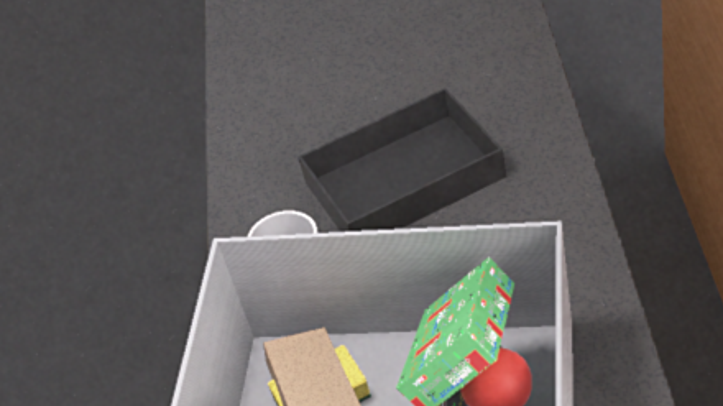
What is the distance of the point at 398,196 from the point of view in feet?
5.45

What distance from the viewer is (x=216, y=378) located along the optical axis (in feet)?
4.57

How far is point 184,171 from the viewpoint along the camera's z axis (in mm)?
2726

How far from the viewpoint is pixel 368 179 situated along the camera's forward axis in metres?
1.69

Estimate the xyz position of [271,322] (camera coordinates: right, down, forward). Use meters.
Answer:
(-0.104, 0.140, 1.514)

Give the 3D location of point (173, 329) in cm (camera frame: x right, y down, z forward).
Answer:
(-34.9, 23.5, 241.6)

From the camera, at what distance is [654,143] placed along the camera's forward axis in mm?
2529

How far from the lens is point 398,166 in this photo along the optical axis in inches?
66.97

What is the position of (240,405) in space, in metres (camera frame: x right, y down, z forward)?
(-0.137, 0.229, 1.469)

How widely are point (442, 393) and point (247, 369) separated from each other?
0.35 meters

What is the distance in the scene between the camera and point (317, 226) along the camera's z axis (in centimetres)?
165.5

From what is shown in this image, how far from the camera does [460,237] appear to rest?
4.514 feet

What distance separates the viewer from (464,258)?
1.40m
